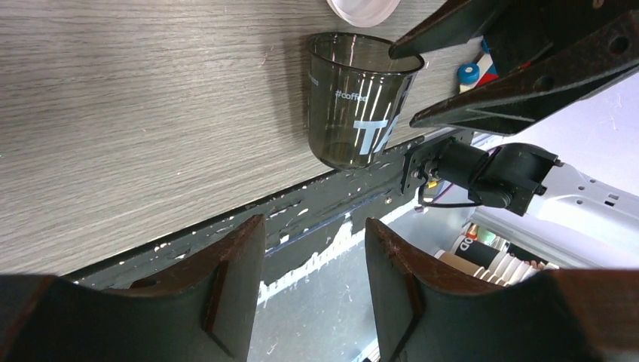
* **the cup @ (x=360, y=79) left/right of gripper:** Right.
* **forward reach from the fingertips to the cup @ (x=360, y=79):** 102 millimetres.
